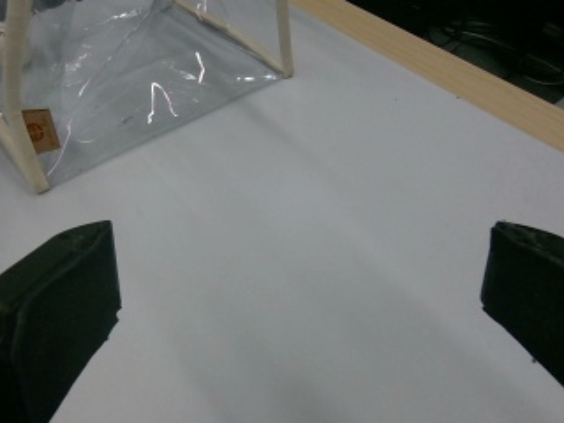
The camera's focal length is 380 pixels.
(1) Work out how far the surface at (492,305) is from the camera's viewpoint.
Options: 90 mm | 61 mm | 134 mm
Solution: 90 mm
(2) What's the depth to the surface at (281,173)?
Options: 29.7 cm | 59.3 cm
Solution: 29.7 cm
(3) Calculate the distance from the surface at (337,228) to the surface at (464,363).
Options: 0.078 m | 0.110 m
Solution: 0.110 m
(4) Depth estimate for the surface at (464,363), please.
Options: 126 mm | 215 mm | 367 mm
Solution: 215 mm
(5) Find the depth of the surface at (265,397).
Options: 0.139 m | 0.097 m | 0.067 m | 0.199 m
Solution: 0.199 m
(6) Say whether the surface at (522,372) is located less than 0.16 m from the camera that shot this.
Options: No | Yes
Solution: No
